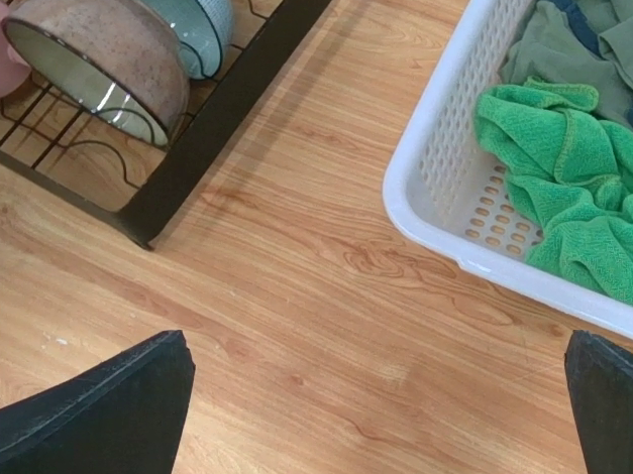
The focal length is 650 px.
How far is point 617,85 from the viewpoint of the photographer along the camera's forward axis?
1.483 feet

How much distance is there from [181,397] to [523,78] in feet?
1.251

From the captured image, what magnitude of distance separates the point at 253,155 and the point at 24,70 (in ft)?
0.648

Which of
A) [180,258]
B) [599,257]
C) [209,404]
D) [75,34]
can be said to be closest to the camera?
[599,257]

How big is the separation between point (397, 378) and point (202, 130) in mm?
222

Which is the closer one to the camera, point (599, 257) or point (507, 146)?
point (599, 257)

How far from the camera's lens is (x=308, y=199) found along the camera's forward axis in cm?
50.5

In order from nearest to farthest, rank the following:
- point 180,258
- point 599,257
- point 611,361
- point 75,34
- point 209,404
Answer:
point 611,361
point 599,257
point 75,34
point 209,404
point 180,258

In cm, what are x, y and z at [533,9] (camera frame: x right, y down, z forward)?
(16.5, -17.2, 48.6)

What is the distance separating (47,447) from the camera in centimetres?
8.9

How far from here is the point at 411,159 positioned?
0.387 meters

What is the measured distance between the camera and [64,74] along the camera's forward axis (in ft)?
1.681

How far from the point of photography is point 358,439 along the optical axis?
1.404ft

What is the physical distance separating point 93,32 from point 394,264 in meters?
0.248

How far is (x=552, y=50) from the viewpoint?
443 millimetres

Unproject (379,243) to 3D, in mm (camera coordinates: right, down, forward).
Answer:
(48, 5, 482)

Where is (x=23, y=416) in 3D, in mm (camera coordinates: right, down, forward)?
(-42, 26, 97)

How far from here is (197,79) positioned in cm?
54.2

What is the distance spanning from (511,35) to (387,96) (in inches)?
4.32

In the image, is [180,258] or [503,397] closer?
[503,397]

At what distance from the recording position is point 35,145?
1.824ft

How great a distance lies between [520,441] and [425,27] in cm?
34.6
